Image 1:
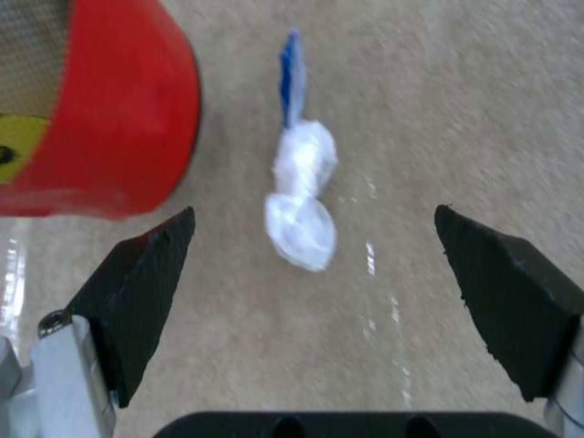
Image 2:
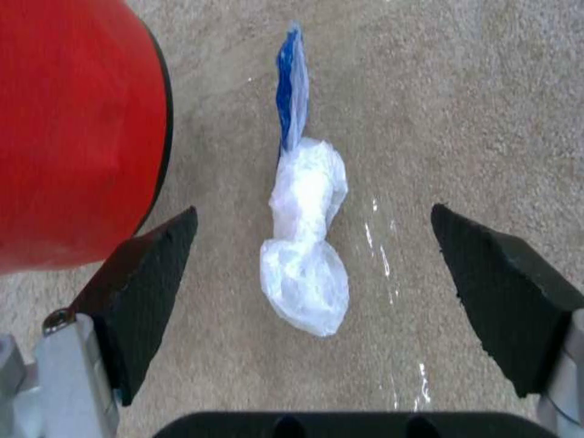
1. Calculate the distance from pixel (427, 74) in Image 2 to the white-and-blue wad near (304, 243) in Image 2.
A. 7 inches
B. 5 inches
A
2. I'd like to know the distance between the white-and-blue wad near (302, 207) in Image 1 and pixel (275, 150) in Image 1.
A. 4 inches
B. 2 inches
A
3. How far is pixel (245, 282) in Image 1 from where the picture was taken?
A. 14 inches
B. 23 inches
A
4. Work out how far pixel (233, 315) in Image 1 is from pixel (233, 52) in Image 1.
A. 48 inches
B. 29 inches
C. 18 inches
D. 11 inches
D
